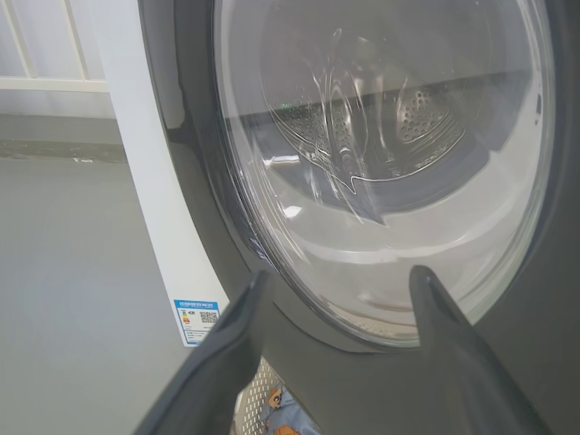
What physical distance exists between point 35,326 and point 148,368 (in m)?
0.248

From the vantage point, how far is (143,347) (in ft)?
2.163

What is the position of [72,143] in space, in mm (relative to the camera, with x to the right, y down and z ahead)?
(-682, -234, 1230)

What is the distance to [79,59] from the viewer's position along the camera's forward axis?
115.3 centimetres

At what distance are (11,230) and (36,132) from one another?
0.448 metres

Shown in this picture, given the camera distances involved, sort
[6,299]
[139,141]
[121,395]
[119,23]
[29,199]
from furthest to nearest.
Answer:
[29,199] → [6,299] → [121,395] → [139,141] → [119,23]

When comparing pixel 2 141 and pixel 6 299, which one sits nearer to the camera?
pixel 6 299

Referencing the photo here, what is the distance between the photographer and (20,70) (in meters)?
1.184

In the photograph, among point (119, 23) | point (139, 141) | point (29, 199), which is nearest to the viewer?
point (119, 23)

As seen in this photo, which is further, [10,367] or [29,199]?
[29,199]

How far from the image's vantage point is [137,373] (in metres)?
0.619

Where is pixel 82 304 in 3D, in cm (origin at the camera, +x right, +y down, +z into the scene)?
(-39.6, 16.9, 75.0)

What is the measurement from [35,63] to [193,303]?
1.046 meters

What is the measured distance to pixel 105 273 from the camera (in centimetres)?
82.7

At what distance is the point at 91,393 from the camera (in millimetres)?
591

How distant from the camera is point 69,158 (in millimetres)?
1274

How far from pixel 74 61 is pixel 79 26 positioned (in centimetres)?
11.2

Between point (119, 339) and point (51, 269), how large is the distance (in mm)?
286

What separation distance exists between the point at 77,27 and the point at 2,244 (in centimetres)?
63.9

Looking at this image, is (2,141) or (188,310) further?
(2,141)

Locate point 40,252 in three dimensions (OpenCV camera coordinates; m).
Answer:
(-0.560, 0.080, 0.891)

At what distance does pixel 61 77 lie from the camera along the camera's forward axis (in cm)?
119.1

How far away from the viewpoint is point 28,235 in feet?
3.098
